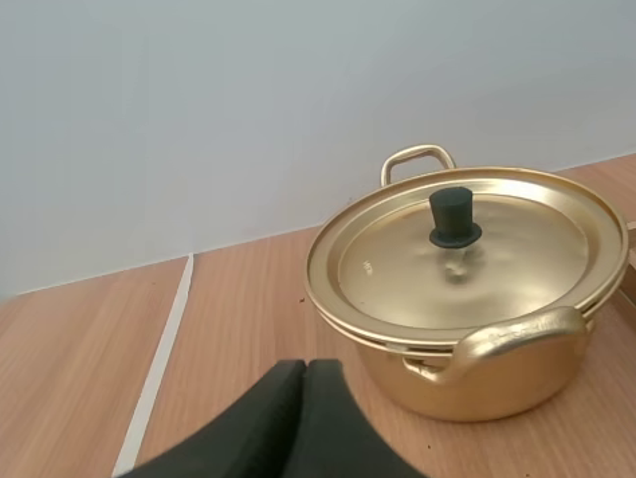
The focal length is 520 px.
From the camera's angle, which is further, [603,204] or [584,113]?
[584,113]

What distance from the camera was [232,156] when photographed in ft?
1.55

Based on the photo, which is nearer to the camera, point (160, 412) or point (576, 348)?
point (576, 348)

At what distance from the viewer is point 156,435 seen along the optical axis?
317 mm

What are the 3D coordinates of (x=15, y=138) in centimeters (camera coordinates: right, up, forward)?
(-25.2, 8.3, 46.6)

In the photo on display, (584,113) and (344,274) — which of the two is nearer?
(344,274)

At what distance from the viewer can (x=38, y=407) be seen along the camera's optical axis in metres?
0.37

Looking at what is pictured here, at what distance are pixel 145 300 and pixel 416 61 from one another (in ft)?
1.01

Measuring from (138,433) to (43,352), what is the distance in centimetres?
15.7

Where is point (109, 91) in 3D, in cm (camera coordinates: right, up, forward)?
(-16.8, 11.9, 44.7)

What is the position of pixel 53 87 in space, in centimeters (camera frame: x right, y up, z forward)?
(-21.1, 12.1, 44.6)

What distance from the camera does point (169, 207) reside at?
19.56 inches

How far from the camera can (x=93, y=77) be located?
44.1 cm

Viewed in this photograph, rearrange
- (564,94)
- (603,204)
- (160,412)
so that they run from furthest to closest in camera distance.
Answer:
(564,94) → (160,412) → (603,204)

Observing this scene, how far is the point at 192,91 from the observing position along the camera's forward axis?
0.45 m

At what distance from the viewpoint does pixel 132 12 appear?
1.373 feet

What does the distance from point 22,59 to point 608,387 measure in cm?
47.5

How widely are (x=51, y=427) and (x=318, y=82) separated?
0.32m

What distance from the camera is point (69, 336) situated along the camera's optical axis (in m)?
0.45

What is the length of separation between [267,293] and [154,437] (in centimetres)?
14.5

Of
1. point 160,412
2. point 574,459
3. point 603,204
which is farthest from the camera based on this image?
point 160,412

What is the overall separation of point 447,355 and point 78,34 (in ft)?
1.25

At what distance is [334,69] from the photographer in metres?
0.44
